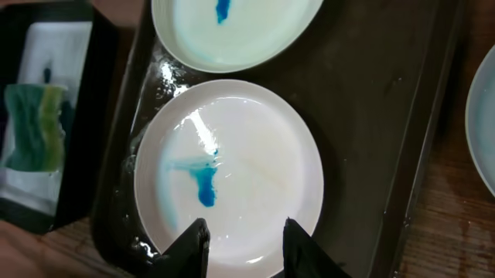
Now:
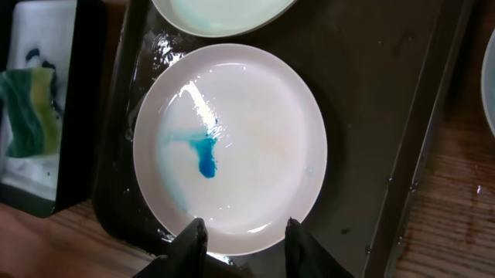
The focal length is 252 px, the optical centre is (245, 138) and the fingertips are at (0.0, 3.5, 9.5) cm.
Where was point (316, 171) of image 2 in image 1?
[313, 204]
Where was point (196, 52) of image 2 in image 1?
[199, 85]
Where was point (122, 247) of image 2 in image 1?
[117, 274]
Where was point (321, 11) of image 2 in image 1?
[318, 52]
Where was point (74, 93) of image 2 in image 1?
[81, 116]
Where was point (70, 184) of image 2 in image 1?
[70, 202]
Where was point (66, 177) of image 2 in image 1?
[66, 197]
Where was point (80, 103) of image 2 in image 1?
[86, 126]
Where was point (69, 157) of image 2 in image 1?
[71, 178]
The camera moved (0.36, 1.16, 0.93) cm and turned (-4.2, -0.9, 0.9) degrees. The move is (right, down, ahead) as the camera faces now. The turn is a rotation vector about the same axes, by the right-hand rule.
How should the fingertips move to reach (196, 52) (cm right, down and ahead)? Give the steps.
Match in image 1: (199, 85)
Lens distortion: small, but the parallax is too slight for a reliable depth
Estimated depth ~ 23.4 cm
Right of the camera = (x - centre x) * depth / focal length = (196 - 245) * 23.4 / 252 = -4.5 cm
Down from the camera = (y - centre y) * depth / focal length = (52 - 138) * 23.4 / 252 = -8.0 cm
Offset = (right, down, depth) - fingertips = (-4.5, -8.0, 23.4) - (0.0, 3.5, 9.5) = (-4.5, -11.5, 13.9) cm
Between the fingers? no
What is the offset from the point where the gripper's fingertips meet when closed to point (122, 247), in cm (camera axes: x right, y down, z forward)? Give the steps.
Match in image 1: (117, 274)
Lens distortion: small
Without the rotation = (117, 274) rotated by (4.2, 0.9, -0.9) degrees = (128, 252)
Parallax in x = 128 - 122 = 6 px, too small to triangulate
Estimated depth ~ 28.6 cm
Right of the camera ~ -14.1 cm
Down from the camera ~ 12.6 cm
Offset = (right, down, depth) - fingertips = (-14.1, 12.6, 28.6) - (0.0, 3.5, 9.5) = (-14.1, 9.1, 19.1) cm
Between the fingers? no
